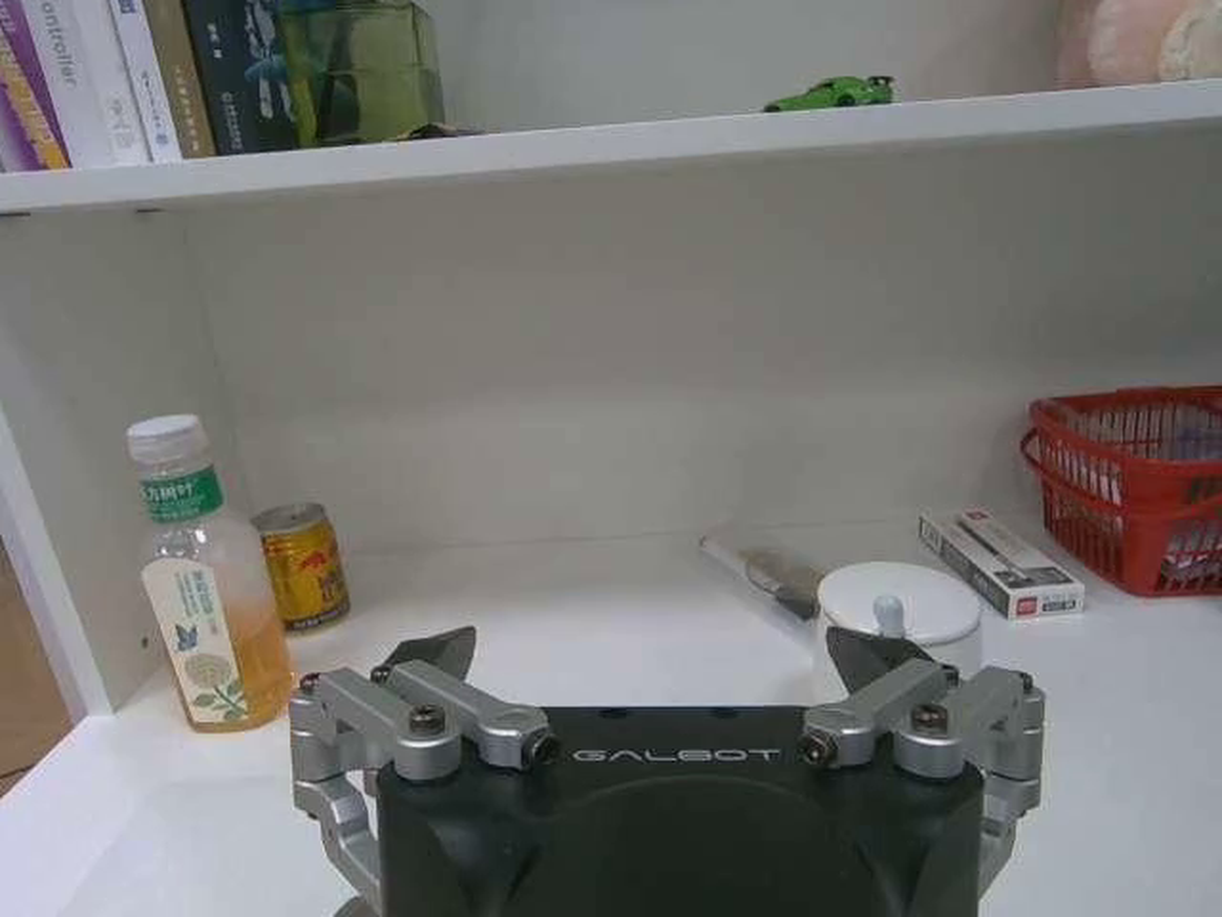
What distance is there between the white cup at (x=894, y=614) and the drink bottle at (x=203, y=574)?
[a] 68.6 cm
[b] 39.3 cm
[b]
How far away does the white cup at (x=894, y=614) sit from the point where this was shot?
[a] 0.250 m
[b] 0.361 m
[b]
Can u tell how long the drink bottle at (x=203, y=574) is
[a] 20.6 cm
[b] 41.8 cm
[a]
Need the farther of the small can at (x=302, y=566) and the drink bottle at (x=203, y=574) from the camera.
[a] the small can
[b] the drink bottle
[a]
